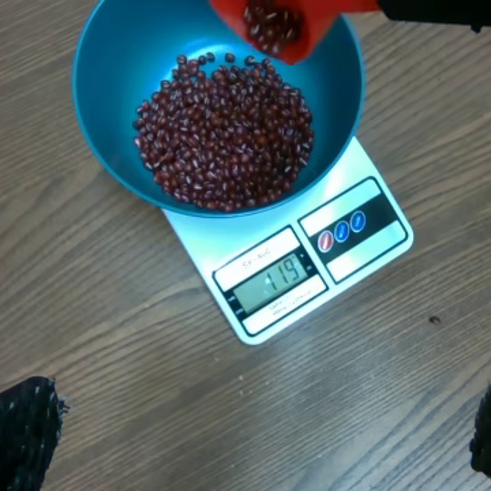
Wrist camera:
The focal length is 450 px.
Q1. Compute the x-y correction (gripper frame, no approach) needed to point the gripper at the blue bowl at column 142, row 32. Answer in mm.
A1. To center the blue bowl at column 142, row 32 on the tool axis, the gripper moves 88 mm left and 72 mm up.

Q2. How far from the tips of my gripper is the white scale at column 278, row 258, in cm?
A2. Close to 22.8 cm.

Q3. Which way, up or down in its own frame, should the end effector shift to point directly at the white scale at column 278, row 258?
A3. For pointing at the white scale at column 278, row 258, the required vertical shift in the gripper's own frame is down.

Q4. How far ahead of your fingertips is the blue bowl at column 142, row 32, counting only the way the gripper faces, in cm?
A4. Approx. 25.2 cm.

